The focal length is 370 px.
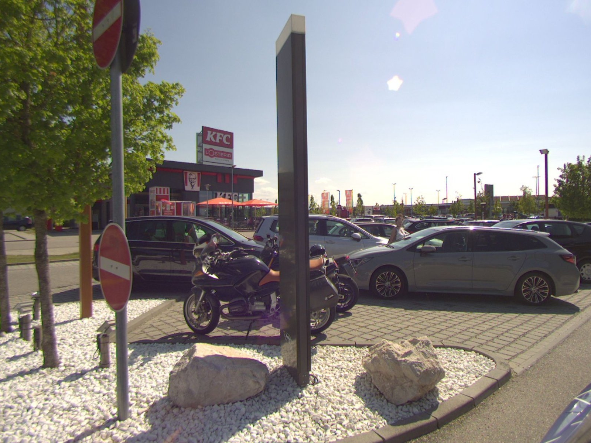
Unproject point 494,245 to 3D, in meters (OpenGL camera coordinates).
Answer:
(4.40, -0.50, -8.20)

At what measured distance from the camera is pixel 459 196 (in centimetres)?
7809

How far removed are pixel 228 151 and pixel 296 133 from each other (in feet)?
259

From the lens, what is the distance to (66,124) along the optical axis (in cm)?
308

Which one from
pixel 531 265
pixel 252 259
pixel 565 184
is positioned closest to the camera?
pixel 252 259

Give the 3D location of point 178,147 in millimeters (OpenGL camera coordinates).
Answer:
(-1254, 762, -3916)

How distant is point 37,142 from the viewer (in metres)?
2.76

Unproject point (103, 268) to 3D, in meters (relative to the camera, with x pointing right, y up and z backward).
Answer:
(-3.97, -0.94, -7.54)

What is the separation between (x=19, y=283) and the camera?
8.52m

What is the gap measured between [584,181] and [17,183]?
28.0 meters

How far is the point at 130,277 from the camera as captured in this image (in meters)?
7.44

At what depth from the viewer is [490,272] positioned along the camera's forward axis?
693 centimetres

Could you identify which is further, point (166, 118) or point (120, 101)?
point (166, 118)

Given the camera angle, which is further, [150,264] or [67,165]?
[150,264]

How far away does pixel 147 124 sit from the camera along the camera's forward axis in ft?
11.2

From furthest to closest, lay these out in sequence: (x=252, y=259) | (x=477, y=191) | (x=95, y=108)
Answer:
(x=477, y=191) → (x=252, y=259) → (x=95, y=108)

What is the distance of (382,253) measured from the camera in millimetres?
7220

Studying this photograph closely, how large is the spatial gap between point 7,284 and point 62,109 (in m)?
2.77

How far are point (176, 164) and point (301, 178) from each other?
35067mm

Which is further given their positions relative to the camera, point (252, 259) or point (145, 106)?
point (252, 259)

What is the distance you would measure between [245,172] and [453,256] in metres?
35.8

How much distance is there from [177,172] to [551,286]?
35256 mm

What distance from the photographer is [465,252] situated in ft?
23.0
